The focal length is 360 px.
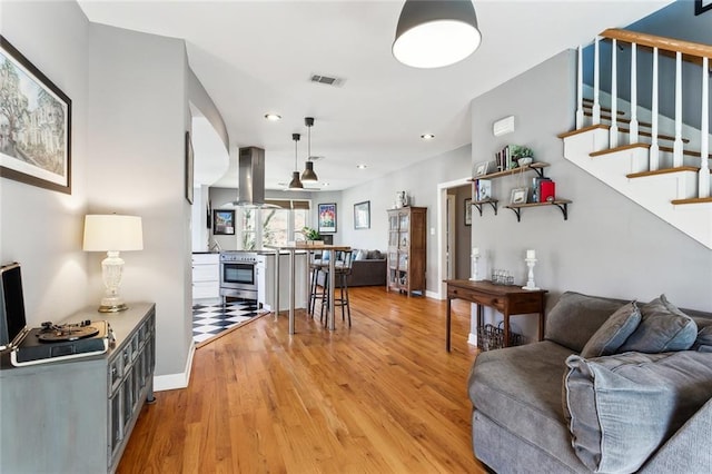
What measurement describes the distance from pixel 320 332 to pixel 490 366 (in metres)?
2.70

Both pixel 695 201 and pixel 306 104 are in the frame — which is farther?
pixel 306 104

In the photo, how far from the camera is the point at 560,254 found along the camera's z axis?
2.98 m

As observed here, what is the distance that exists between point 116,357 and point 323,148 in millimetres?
5023

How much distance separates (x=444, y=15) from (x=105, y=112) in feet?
7.95

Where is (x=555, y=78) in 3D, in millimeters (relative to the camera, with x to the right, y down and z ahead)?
(1644, -1305, 2979)

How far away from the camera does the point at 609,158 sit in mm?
2582

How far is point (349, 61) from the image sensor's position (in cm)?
309

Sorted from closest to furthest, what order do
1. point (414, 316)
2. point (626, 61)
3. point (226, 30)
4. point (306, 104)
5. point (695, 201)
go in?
point (695, 201), point (226, 30), point (626, 61), point (306, 104), point (414, 316)

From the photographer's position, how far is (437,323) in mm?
4855

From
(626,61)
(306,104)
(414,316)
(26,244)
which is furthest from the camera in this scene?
(414,316)

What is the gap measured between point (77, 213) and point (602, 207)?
11.9 feet

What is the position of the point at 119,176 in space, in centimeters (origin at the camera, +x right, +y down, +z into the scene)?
(-170, -44, 261)

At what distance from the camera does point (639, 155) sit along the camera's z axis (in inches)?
95.8

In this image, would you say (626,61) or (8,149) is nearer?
(8,149)

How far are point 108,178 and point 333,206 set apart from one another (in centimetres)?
895

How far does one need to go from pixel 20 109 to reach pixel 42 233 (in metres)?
0.62

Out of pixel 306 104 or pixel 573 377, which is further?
pixel 306 104

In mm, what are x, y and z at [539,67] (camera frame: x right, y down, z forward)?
(1575, -1460, 3113)

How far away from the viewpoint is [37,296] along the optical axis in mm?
1861

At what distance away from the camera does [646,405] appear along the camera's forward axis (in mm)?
1268

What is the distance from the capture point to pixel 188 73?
9.93 ft

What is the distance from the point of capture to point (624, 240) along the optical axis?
2.51 metres
